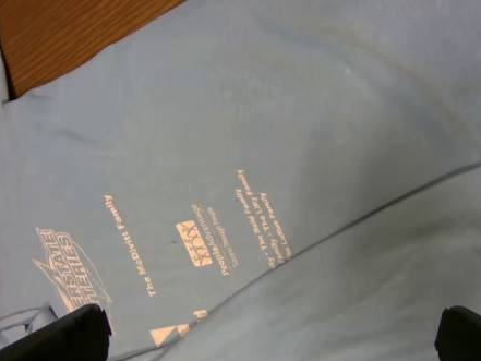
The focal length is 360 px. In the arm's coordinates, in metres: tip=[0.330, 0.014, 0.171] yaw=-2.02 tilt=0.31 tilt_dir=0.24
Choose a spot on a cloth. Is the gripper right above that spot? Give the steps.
Cloth: at (192, 165)
Spot straight below the gripper: (322, 197)
Offset right in the picture: about -0.105 m
Offset up in the picture: about 0.022 m
Picture right, in the arm's axes = (cos(yaw), sin(yaw)) = (cos(-2.02), sin(-2.02)) = (-0.434, -0.901)
Picture up, in the arm's axes = (-sin(yaw), cos(yaw)) = (0.901, -0.434)
Move = offset right * picture right + offset up * picture up = -0.105 * (-0.434, -0.901) + 0.022 * (0.901, -0.434) = (0.065, 0.085) m
New position = tip + move = (0.330, 0.014) + (0.065, 0.085) = (0.395, 0.099) m
Distance to move = sqrt(0.065^2 + 0.085^2) = 0.107 m
Lined up (within 0.02 m)? 0.107 >= 0.02, so no
